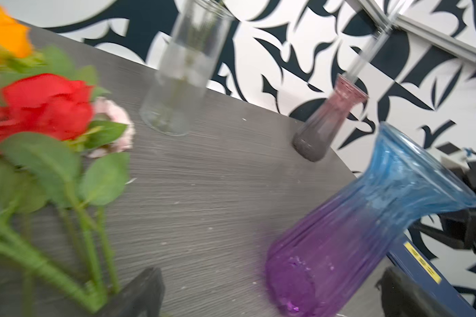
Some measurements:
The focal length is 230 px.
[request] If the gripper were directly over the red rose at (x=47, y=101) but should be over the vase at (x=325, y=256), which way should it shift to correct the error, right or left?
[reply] right
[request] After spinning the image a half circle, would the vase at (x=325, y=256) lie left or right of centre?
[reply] left
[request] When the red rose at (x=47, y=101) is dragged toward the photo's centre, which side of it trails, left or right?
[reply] left
